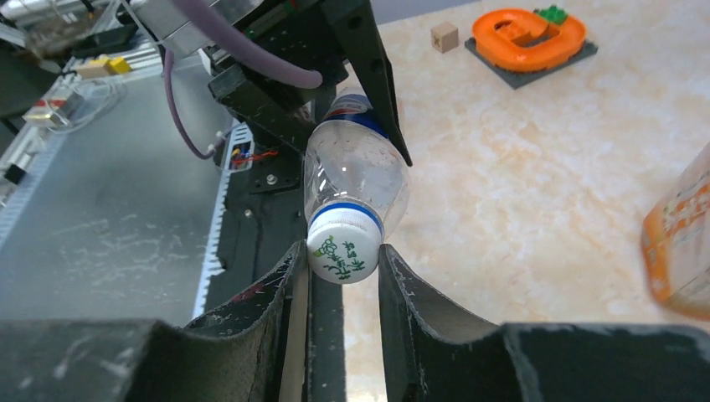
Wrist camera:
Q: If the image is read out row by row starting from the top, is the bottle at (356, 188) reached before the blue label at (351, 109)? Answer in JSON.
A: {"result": "no"}
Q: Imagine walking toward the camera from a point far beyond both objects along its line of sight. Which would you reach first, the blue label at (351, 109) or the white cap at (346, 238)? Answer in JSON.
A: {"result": "the blue label"}
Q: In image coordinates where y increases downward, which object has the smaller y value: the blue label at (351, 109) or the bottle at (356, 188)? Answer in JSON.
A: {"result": "the blue label"}
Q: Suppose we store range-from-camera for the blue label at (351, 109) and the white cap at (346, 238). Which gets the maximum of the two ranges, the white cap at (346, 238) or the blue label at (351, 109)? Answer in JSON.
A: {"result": "the blue label"}
